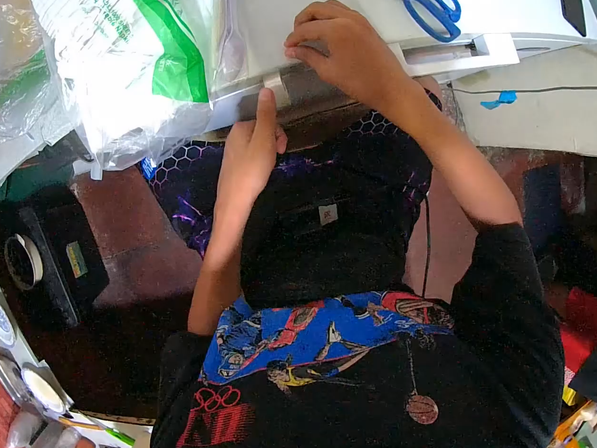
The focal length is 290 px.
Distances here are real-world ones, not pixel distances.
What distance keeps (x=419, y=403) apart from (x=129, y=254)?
54.68 inches

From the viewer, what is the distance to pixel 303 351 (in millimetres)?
256

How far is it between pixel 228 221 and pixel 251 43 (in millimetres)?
197

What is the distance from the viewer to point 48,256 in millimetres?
838

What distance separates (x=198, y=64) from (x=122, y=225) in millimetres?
1228

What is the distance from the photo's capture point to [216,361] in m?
0.265

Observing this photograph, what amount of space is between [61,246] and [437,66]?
1329 millimetres

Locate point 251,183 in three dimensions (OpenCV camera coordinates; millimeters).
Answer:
(-47, -40, 287)

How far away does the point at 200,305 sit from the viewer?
0.335m

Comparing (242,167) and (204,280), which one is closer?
(242,167)

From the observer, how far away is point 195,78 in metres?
0.254

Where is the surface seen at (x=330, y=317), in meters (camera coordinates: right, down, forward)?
(0.034, 0.099, 0.298)

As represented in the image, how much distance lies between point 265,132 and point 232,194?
0.231 feet

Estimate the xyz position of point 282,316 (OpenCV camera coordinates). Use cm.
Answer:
(-1.8, 10.6, 32.2)

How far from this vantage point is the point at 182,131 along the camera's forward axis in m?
0.296

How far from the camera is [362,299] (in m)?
0.341

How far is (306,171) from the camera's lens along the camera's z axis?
489 millimetres

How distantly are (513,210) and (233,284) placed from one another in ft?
1.218

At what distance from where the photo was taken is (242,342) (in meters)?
0.296
